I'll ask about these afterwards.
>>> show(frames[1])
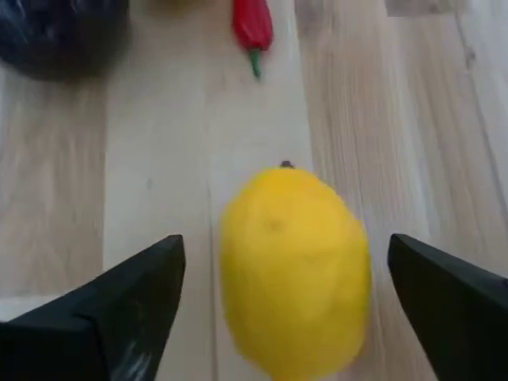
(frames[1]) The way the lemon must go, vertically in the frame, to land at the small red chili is up.
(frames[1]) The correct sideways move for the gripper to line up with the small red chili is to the left.
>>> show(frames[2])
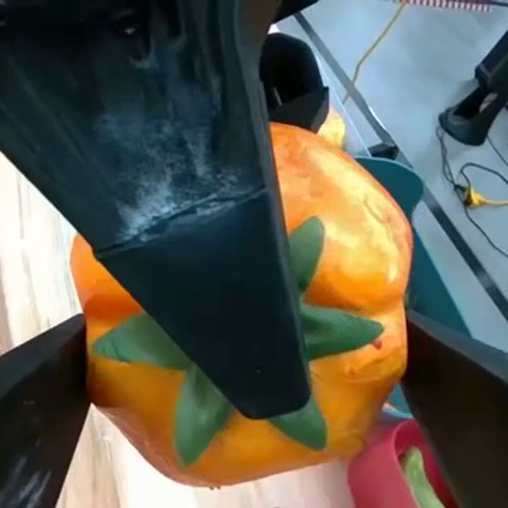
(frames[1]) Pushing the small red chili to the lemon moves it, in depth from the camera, closer
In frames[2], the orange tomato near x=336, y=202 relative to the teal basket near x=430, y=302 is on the left.
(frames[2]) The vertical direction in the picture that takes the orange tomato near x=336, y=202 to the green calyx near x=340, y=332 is down.
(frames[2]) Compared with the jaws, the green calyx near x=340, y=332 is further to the right in the image.
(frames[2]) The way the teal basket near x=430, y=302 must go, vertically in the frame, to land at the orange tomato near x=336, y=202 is up.
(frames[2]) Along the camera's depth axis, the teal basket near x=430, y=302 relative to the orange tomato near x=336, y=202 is farther.
